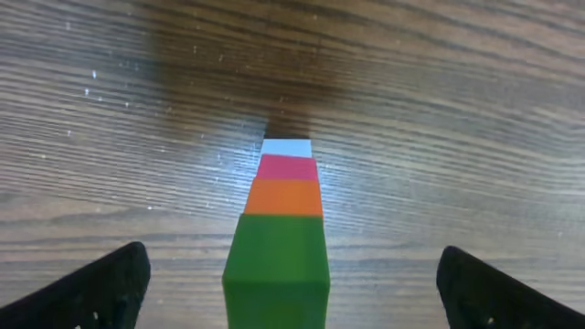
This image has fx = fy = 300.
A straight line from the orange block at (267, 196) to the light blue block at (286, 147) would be 5 cm long.
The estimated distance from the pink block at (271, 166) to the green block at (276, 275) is 6 cm.
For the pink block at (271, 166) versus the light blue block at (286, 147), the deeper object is the light blue block.
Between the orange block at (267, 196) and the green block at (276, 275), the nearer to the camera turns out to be the green block.
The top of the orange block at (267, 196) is 7 cm above the tabletop.
